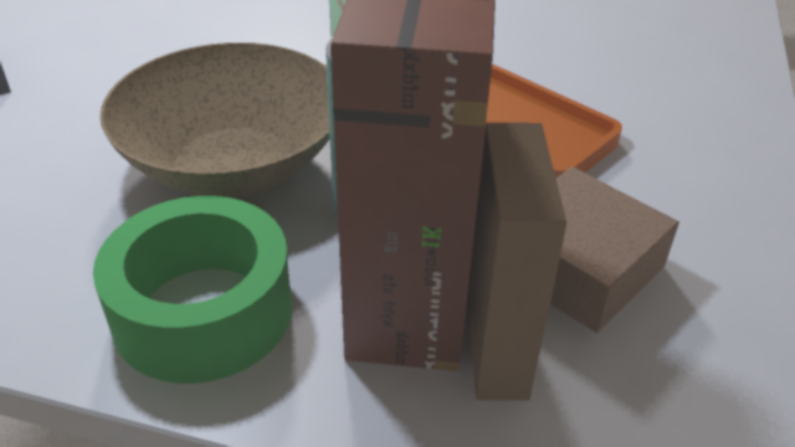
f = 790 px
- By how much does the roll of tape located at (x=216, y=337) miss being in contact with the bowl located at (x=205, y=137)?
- 1.3 cm
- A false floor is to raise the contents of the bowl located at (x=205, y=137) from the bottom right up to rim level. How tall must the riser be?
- 5.4 cm
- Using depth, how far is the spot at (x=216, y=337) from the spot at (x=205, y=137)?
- 23.9 cm
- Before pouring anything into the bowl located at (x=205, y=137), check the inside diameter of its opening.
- 16.6 cm
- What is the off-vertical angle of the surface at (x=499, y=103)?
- 90°
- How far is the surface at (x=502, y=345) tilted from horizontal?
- 90°
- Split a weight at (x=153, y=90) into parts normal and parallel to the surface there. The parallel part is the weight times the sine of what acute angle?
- 58°
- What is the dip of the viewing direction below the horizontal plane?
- 41°
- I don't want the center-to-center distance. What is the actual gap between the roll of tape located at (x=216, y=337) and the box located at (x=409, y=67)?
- 3.8 cm
